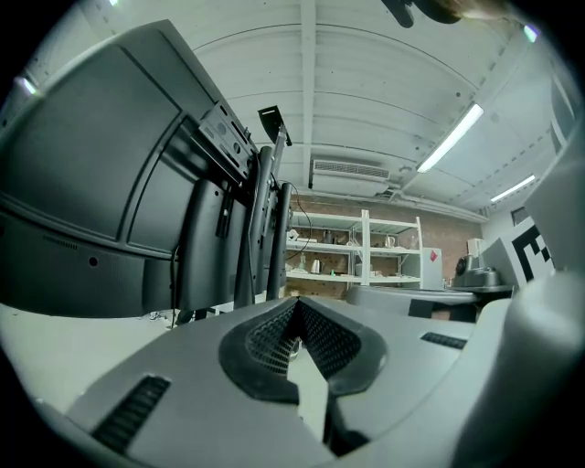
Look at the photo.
Ranking the surface at (x=402, y=242) and the surface at (x=230, y=182) by depth, the farther comes out as the surface at (x=402, y=242).
The camera's distance to the surface at (x=306, y=293) comes out to 2.26 meters.
Measured in 3D, the distance from the surface at (x=402, y=242) to the surface at (x=188, y=195) is 3.11 meters.
Checking the surface at (x=301, y=184) against the surface at (x=188, y=195), the farther from the camera turns out to be the surface at (x=301, y=184).
Relative to the camera, the surface at (x=373, y=207) is deeper than the surface at (x=241, y=204) by 2.22 meters.
